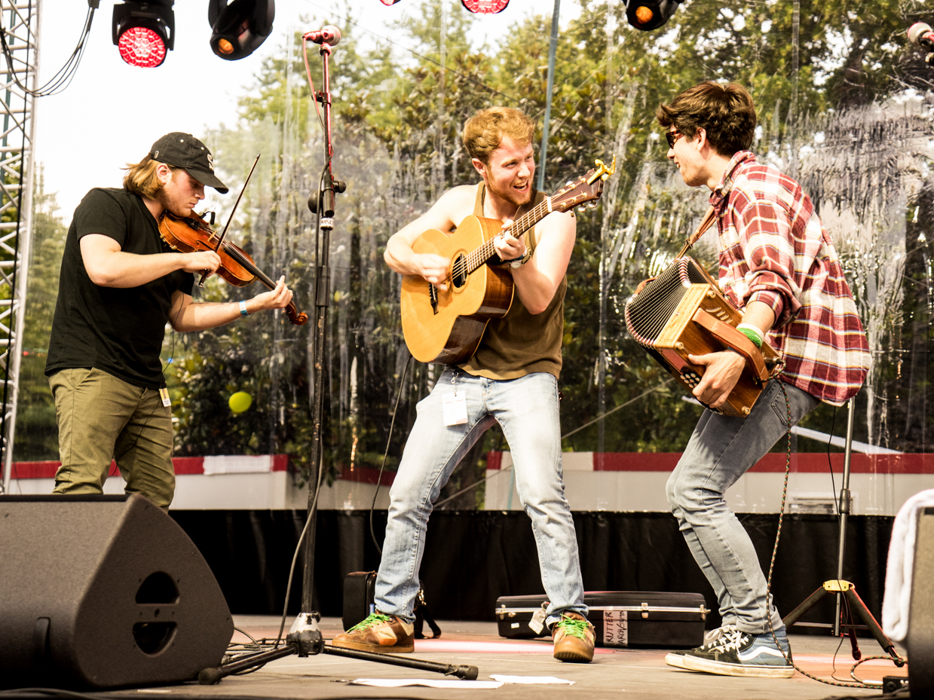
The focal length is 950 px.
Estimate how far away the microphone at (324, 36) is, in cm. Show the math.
Edges: (304, 33), (340, 39)
Actual size parallel to the image plane ~ 12.6 cm
Apparent size = sqrt((340 - 304)**2 + (39 - 33)**2) = 36 px
Distance = focal length * actual size / apparent size = 950 * 12.6 / 36 = 332.5 cm
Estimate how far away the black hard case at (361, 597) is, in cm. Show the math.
Edges: (351, 572), (350, 629)
Actual size parallel to the image plane ~ 25.4 cm
Apparent size = sqrt((351 - 350)**2 + (629 - 572)**2) = 57 px
Distance = focal length * actual size / apparent size = 950 * 25.4 / 57 = 423.3 cm
